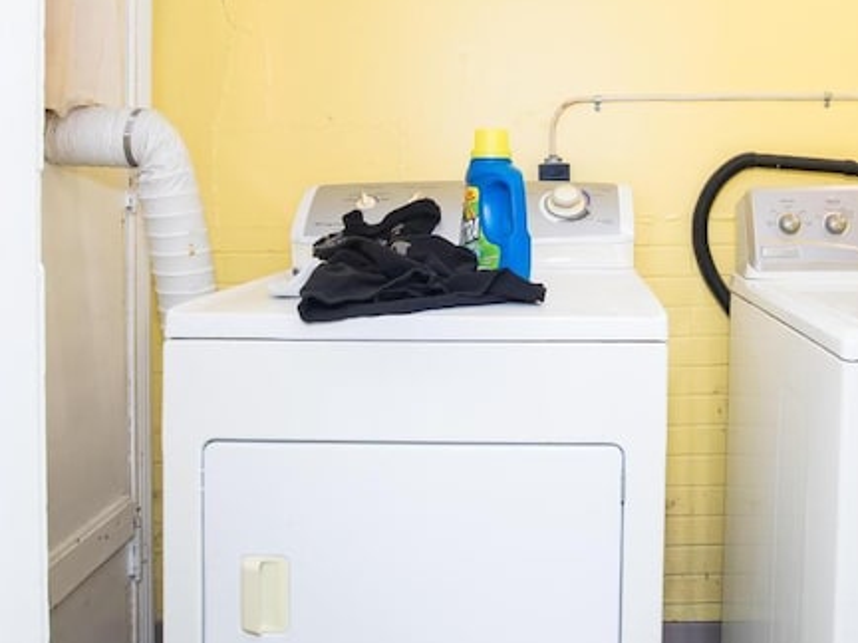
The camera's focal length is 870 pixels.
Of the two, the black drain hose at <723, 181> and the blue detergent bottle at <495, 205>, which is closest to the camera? blue detergent bottle
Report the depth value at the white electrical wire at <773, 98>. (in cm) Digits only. 177
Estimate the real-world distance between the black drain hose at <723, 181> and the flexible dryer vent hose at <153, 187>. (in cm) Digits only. 106
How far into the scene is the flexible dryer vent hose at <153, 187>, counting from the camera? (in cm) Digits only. 147
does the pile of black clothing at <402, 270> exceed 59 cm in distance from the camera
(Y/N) Y
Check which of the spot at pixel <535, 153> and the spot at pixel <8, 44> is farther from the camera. spot at pixel <535, 153>
